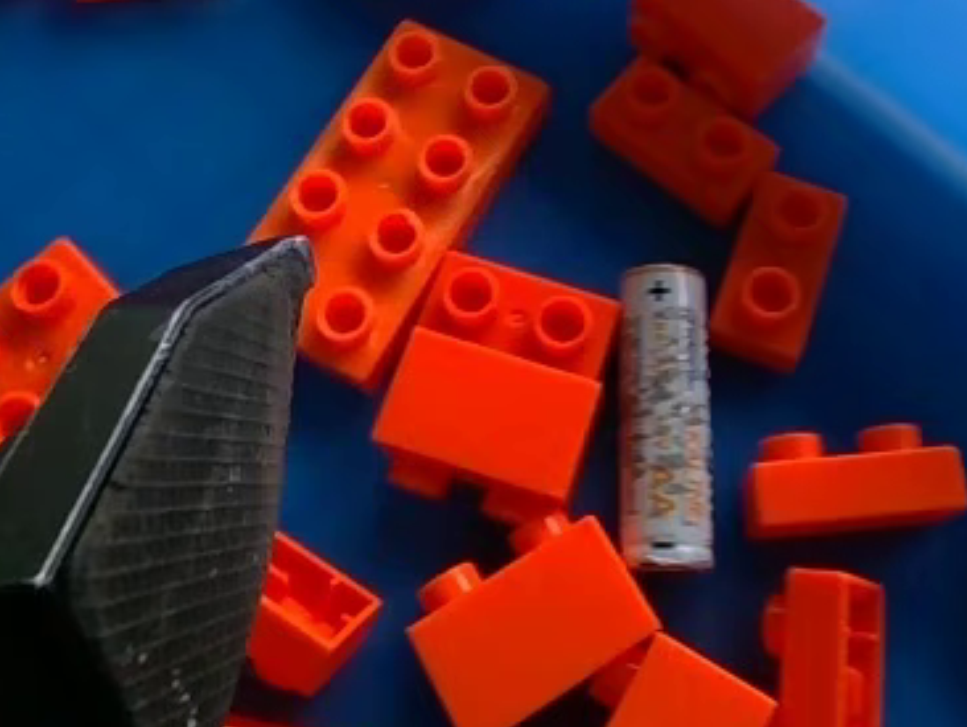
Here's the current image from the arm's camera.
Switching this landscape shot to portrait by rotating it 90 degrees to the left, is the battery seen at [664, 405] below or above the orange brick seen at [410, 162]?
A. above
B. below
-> A
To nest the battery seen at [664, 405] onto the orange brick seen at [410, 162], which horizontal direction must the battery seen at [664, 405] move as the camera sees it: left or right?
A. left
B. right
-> A
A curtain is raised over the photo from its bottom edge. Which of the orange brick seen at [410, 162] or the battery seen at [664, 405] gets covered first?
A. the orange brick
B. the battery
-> B
